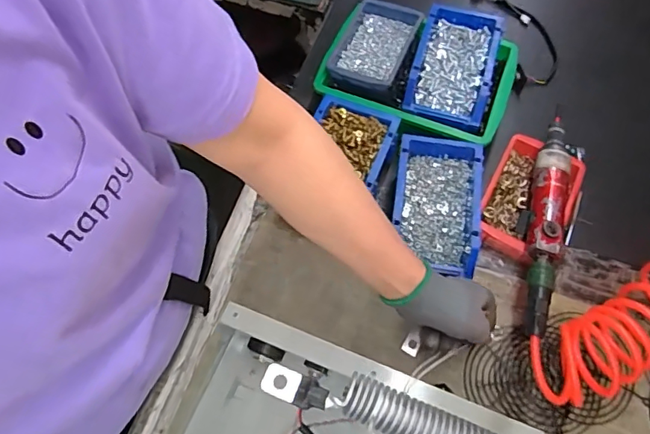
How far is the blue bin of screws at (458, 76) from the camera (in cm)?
62.8
